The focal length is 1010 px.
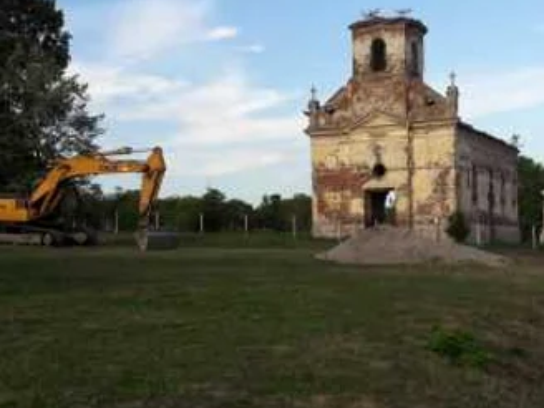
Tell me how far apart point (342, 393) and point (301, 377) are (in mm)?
727

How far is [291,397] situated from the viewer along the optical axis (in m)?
9.56

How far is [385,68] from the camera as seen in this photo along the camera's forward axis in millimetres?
56794

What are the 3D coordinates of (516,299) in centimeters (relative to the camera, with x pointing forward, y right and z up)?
(2015, 493, -192)

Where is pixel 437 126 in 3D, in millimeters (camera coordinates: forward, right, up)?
(54747, 8993, 4203)

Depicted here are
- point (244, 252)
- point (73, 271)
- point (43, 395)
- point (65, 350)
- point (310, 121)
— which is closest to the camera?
point (43, 395)

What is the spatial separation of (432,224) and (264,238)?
9975mm

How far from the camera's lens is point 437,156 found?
5475 cm

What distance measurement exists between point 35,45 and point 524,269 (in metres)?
26.9

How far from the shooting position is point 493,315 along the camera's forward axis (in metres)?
17.0

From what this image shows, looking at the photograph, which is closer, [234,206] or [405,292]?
[405,292]

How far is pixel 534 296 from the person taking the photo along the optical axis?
70.1 feet

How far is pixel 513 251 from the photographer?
1984 inches

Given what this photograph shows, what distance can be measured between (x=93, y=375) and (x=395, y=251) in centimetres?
2205

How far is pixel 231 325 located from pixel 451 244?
20.7 m

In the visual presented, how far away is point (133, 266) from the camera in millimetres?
24556

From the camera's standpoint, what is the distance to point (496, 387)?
11150mm

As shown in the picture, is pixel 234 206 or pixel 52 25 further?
pixel 234 206

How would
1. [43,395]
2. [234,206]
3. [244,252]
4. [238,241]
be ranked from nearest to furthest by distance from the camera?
[43,395] → [244,252] → [238,241] → [234,206]

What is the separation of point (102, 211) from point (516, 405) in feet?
178

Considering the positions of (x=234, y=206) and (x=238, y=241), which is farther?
(x=234, y=206)

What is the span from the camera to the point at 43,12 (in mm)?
48638

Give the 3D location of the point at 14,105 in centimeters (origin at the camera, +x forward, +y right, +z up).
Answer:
(4413, -1097, 422)
